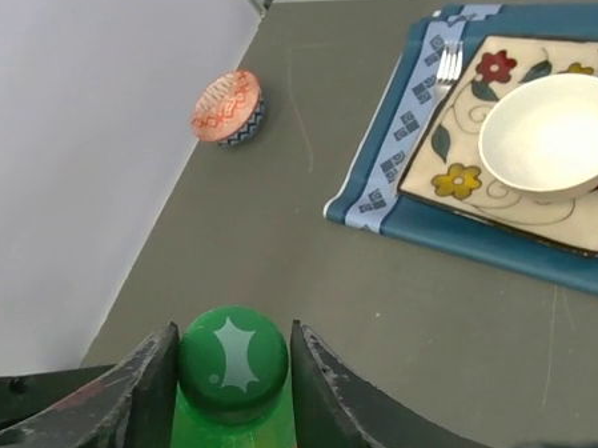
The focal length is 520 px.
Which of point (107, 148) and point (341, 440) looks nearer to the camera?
point (341, 440)

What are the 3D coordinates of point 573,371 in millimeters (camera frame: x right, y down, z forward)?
(231, 125, 453)

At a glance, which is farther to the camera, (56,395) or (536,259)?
(536,259)

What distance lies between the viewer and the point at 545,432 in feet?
1.450

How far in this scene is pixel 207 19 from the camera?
862mm

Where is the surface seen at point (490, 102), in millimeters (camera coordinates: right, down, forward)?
(205, -130, 592)

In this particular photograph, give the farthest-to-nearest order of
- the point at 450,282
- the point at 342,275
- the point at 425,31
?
the point at 425,31
the point at 342,275
the point at 450,282

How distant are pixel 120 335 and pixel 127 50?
16.49 inches

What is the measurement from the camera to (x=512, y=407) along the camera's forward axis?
0.462m

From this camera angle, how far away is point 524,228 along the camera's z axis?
1.672 ft

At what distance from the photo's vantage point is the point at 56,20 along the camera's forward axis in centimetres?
67.6

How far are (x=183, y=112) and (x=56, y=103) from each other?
21.8 cm

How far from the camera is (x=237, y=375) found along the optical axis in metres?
0.128

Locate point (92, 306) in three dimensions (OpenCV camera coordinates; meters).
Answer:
(-0.331, 0.131, 0.803)

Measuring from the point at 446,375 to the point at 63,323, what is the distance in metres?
0.573

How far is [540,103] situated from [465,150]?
0.090 m

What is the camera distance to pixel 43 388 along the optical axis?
0.627 feet

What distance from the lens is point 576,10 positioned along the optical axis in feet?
1.975

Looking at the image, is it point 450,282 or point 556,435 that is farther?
point 450,282

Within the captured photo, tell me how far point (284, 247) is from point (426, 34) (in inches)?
12.65

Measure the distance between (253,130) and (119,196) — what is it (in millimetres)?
239

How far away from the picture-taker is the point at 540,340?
0.476 metres

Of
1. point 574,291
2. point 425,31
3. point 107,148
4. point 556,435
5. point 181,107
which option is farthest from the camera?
point 181,107
